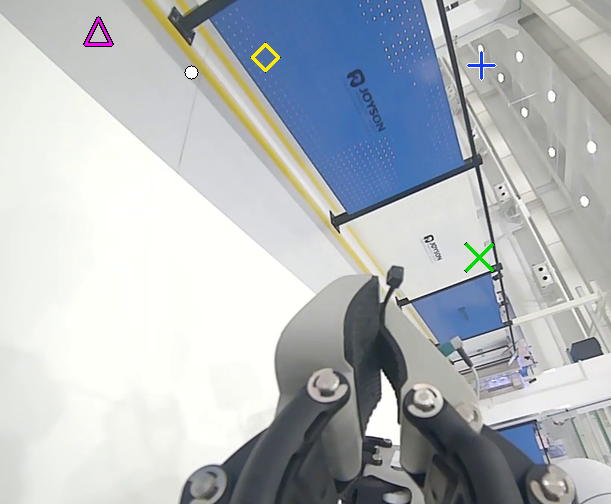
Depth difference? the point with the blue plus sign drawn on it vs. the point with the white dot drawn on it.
16.1 feet
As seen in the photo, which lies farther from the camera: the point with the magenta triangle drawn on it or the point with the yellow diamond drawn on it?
The point with the yellow diamond drawn on it
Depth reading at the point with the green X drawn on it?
10.8 feet
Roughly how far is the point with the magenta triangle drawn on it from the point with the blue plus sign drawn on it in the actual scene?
23.6 feet
